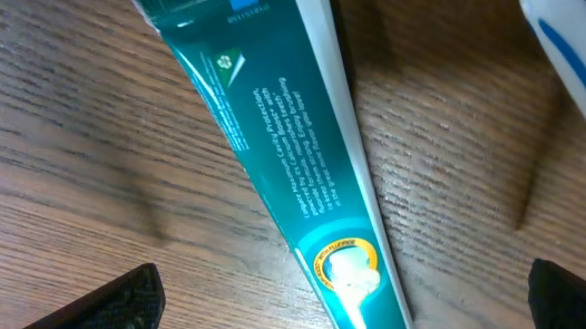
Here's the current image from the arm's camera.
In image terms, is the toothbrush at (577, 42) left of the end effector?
no
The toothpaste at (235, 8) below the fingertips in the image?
no
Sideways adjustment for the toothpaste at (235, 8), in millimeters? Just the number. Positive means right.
-18
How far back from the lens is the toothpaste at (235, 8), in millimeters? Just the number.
65
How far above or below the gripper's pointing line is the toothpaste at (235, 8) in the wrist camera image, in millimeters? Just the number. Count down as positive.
-68
